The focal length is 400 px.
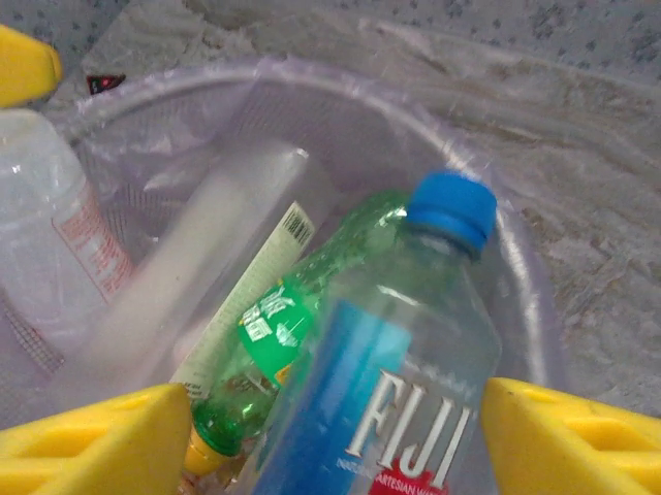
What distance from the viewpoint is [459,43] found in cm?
53.8

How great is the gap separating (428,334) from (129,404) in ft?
0.256

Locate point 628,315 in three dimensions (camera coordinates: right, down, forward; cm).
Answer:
(29.1, 6.6, 39.2)

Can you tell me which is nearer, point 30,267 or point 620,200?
point 30,267

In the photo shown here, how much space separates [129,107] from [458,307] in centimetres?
18.7

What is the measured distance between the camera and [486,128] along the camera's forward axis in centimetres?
48.7

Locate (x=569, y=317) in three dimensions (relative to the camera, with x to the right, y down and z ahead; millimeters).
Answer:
(237, 69, 399)

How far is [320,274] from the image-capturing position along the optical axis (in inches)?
6.90

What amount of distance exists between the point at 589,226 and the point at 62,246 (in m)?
0.468

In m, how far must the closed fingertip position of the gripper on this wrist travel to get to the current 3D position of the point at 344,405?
0.020

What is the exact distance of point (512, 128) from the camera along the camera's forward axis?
0.481 meters

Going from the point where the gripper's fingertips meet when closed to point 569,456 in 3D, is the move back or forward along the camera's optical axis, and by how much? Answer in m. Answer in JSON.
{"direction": "back", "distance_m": 0.032}

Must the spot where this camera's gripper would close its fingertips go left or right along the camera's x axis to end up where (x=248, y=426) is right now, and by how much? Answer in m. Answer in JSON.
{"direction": "left", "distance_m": 0.041}

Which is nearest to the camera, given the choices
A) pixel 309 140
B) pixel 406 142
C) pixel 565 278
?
pixel 406 142

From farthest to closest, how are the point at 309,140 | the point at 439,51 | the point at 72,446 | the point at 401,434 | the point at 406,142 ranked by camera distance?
the point at 439,51 > the point at 309,140 > the point at 406,142 > the point at 401,434 > the point at 72,446

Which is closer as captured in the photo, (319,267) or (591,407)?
(591,407)

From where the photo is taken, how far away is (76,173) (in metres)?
0.173

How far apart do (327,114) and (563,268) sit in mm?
340

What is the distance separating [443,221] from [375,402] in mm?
60

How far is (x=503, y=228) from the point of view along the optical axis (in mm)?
149

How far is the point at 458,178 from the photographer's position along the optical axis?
13.7cm

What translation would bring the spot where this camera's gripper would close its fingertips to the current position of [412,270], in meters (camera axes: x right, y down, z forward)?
(0.024, -0.028, 0.034)

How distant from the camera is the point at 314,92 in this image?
0.190 meters

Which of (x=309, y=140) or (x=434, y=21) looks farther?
(x=434, y=21)

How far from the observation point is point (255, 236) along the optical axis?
20.4cm

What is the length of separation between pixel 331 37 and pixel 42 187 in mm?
512

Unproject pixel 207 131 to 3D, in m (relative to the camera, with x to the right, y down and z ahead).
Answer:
(-0.067, -0.063, 0.216)
